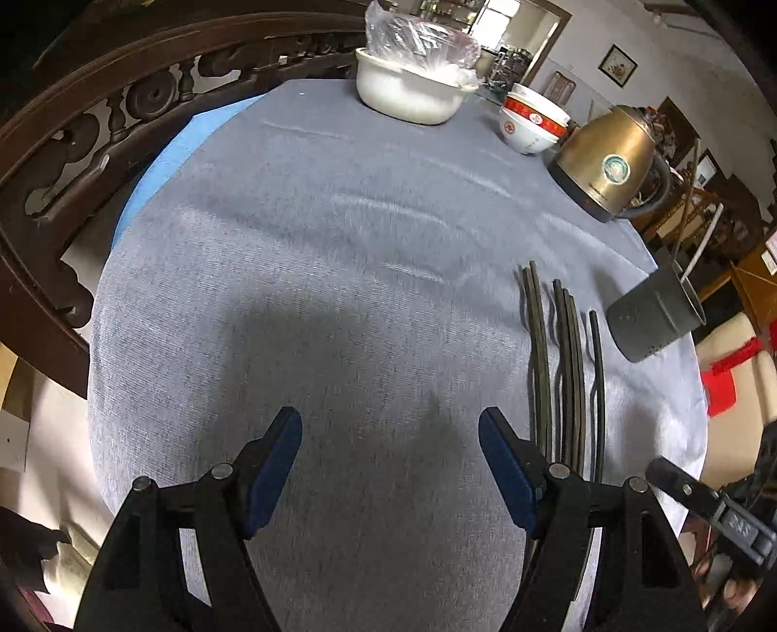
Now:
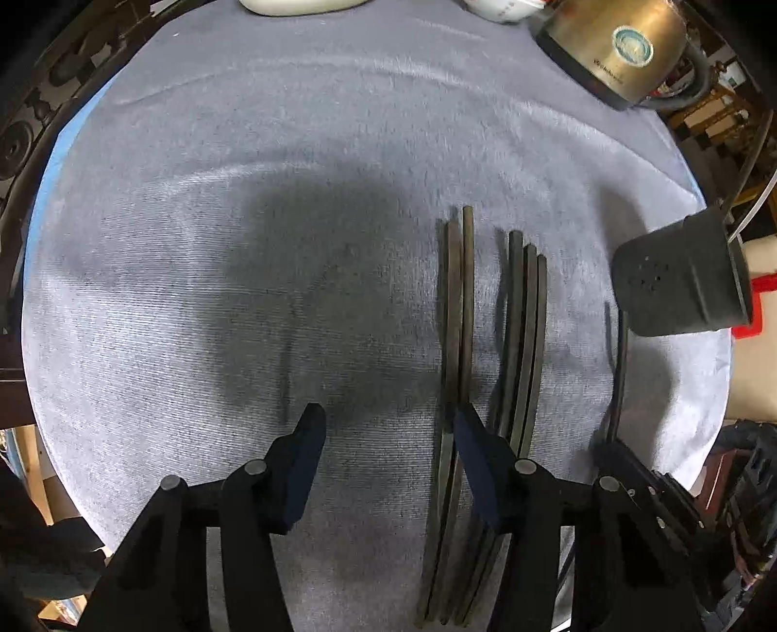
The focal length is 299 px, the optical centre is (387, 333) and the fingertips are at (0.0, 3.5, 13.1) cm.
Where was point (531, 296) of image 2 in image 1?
[571, 321]
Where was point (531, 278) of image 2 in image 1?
[569, 308]
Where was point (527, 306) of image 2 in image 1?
[569, 327]
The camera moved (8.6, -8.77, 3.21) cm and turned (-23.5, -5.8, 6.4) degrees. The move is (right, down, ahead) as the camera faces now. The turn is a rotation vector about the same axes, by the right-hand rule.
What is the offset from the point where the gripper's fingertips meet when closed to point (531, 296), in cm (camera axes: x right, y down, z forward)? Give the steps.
Same point in image 1: (571, 321)
Lens distortion: noticeable, but triangulation still works here
Without the rotation = (571, 321) rotated by (23.5, 5.8, -6.4) degrees = (634, 154)
Parallax in y = 154 - 296 = -142 px
Pixels from centre = 154 - 333 = -179 px
Depth = (focal length * move down - pixels from centre * move ahead) / parallax = (299 * (-8.77) - (-179) * 3.21) / (-142) = (-2622.23 - (-574.59)) / (-142) = -2047.64 / (-142) = 14.4 cm
Right of the camera ≈ 7.6 cm
Down from the camera ≈ -1.9 cm
Offset = (right, down, depth) - fingertips = (7.6, -1.9, 14.4) - (0.0, 3.5, 13.1) = (7.6, -5.4, 1.3) cm
Is that point where the fingertips would close? no
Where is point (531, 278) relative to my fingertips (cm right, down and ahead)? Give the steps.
Same point in image 1: (569, 308)
Lens distortion: noticeable, but triangulation still works here
Without the rotation = (569, 308) rotated by (23.5, 5.8, -6.4) degrees = (634, 136)
Parallax in y = 136 - 278 = -142 px
Pixels from centre = 136 - 333 = -197 px
Depth = (focal length * move down - pixels from centre * move ahead) / parallax = (299 * (-8.77) - (-197) * 3.21) / (-142) = (-2622.23 - (-632.37)) / (-142) = -1989.86 / (-142) = 14.0 cm
Right of the camera ≈ 7.4 cm
Down from the camera ≈ -2.8 cm
Offset = (right, down, depth) - fingertips = (7.4, -2.8, 14.0) - (0.0, 3.5, 13.1) = (7.4, -6.3, 0.9) cm
Is that point where the fingertips would close? no
